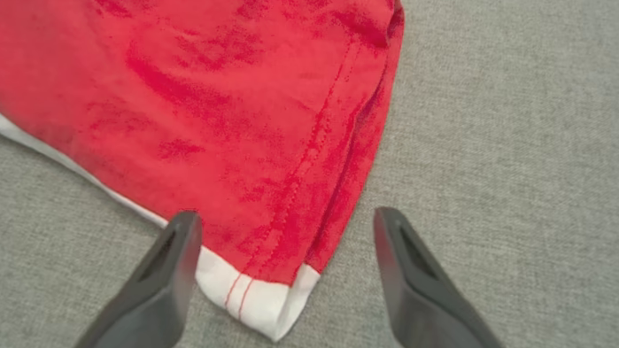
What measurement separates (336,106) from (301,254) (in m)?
0.061

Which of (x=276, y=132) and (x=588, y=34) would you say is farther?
(x=588, y=34)

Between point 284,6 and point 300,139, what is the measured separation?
0.074 meters

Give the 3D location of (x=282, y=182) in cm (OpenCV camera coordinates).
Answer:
(-0.9, 0.3, 14.9)

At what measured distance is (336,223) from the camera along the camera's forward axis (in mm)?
144

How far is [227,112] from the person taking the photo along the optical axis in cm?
16.1

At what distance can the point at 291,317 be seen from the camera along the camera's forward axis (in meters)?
0.127

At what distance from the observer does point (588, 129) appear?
173mm

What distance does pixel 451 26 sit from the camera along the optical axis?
21.0cm

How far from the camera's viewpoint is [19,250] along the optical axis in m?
0.137

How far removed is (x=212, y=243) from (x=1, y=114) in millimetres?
101

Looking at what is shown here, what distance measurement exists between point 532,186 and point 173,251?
12.5cm

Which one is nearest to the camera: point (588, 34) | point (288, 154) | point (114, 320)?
point (114, 320)

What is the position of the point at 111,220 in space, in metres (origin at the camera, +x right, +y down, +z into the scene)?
(-0.068, 0.016, 0.145)

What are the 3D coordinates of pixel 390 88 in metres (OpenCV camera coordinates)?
(0.032, -0.034, 0.179)

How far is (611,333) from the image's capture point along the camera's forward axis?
130 millimetres

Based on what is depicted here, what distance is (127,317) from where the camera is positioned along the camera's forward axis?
74 millimetres

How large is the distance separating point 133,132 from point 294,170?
0.059 m

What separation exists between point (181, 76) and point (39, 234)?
7.6cm

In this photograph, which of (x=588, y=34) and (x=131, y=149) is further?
(x=588, y=34)

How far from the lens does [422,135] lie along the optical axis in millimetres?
168

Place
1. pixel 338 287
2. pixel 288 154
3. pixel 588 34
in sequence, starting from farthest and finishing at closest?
pixel 588 34, pixel 288 154, pixel 338 287
